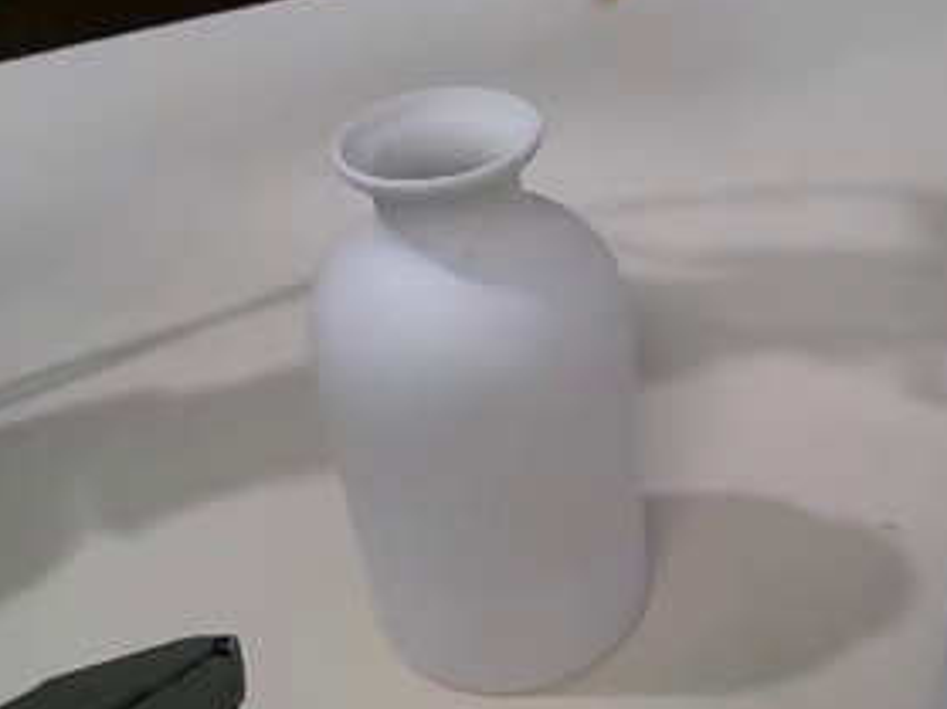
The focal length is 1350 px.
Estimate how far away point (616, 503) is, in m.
0.327
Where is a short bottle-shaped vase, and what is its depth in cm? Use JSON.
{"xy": [476, 405], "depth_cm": 28.8}
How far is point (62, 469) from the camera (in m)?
0.428
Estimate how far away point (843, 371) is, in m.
0.435
